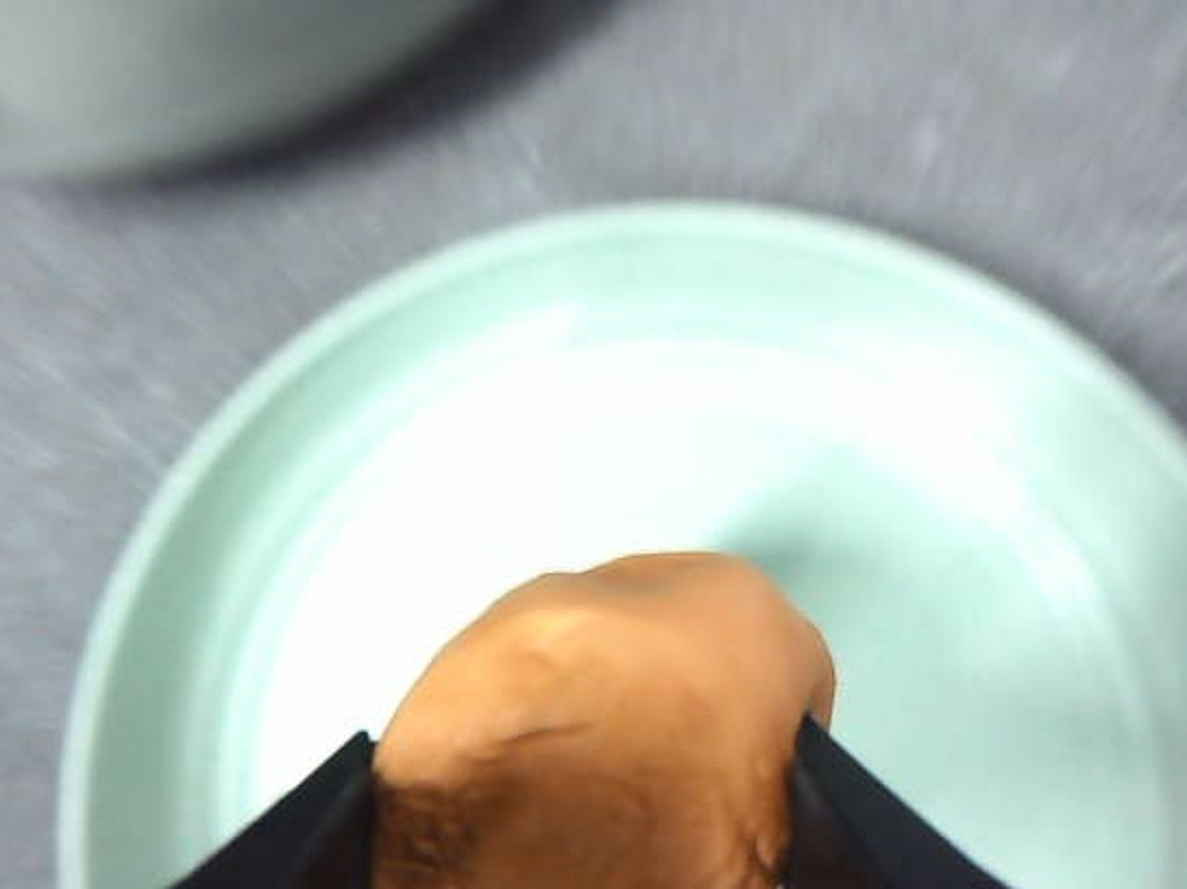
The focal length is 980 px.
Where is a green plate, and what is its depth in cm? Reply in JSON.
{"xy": [802, 393], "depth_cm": 17.9}
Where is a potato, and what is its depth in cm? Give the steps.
Location: (584, 761)
Opposite edges: (377, 785), (787, 823)
Size in the image = sqrt((787 - 377)**2 + (823 - 785)**2) = 412 px
Physical size ~ 4.3 cm
Depth = focal length * physical size / size in the image = 980 * 4.3 / 412 = 10.2 cm
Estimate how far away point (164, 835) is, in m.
0.18
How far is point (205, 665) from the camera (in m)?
0.19
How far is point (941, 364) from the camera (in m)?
0.17
